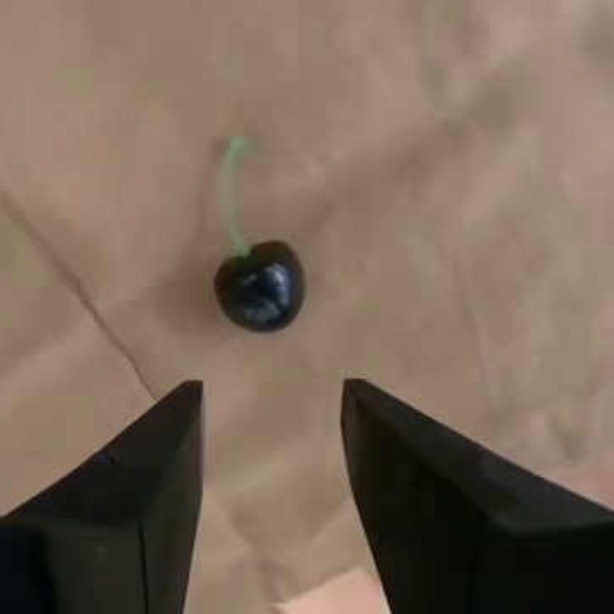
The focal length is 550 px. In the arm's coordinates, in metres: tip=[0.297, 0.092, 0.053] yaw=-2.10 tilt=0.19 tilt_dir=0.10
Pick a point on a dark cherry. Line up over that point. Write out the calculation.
Dark cherry: at (258, 285)
Where the gripper would land: (285, 327)
Gap right in the image ≈ -0.007 m
Gap up in the image ≈ 0.016 m
Image right, in the arm's axes = (cos(yaw), sin(yaw)) = (cos(-2.10), sin(-2.10)) = (-0.505, -0.863)
Image up, in the arm's axes = (-sin(yaw), cos(yaw)) = (0.863, -0.505)
Move = gap right × image right + gap up × image up = -0.007 × (-0.505, -0.863) + 0.016 × (0.863, -0.505) = (0.017, -0.002) m
New position = tip + move = (0.297, 0.092) + (0.017, -0.002) = (0.314, 0.090) m
Length of the move = √(0.017² + (-0.002)²) = 0.017 m
Lined up already (within 0.02 m)? 0.017 < 0.02, so yes
